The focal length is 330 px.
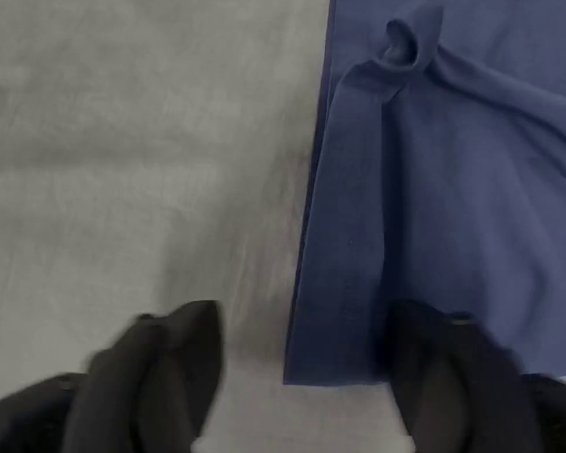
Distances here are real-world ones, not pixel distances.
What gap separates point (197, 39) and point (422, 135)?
0.444 feet

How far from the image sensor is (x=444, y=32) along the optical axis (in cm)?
15.0

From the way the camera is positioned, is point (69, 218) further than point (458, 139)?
No

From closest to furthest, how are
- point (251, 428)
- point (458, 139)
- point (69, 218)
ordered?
point (251, 428) < point (69, 218) < point (458, 139)

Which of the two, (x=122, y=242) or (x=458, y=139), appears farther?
(x=458, y=139)

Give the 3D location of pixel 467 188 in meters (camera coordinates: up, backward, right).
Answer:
(0.016, -0.150, 0.094)

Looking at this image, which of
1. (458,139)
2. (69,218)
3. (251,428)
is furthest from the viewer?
(458,139)

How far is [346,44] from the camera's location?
0.493ft

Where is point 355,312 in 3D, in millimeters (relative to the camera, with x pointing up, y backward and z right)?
(-38, -139, 31)

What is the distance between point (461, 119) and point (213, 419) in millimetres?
190

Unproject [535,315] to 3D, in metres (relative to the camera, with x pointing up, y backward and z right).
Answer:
(-0.055, -0.138, 0.131)

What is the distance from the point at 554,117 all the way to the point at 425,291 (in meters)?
0.138

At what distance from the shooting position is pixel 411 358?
4.15 inches

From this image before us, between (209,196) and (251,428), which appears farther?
(209,196)

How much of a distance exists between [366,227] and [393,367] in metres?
0.063

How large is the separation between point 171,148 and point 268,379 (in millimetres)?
107

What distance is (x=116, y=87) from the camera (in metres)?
0.152

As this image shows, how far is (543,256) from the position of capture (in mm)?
143

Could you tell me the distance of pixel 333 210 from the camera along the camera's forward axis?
14.6cm

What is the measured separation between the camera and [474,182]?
0.494 feet

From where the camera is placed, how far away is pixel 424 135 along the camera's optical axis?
157 mm

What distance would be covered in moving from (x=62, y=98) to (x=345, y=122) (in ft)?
0.529

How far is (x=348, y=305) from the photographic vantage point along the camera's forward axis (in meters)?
0.140
